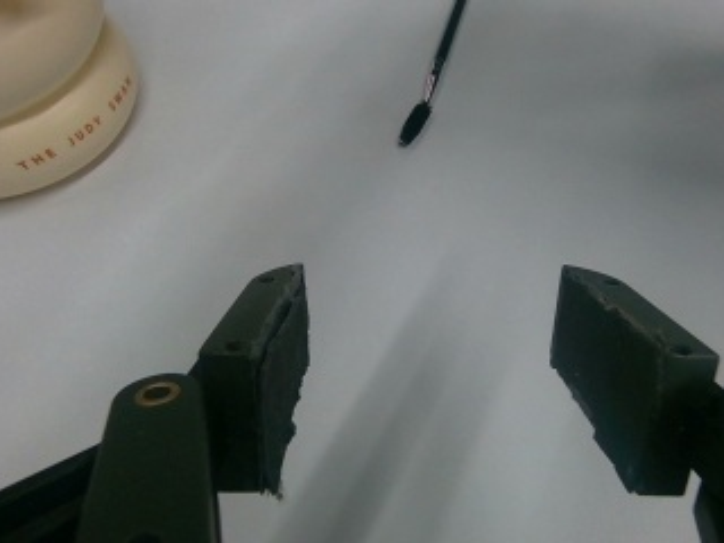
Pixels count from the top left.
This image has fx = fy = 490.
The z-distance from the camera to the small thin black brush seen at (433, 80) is 232 millimeters.
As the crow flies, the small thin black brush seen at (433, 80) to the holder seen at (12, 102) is 166 millimeters.
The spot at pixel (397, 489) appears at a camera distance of 149 millimeters.
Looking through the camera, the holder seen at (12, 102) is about 161 millimeters away.
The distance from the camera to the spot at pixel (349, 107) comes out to 223 millimeters.
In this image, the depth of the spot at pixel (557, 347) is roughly 101 millimeters.
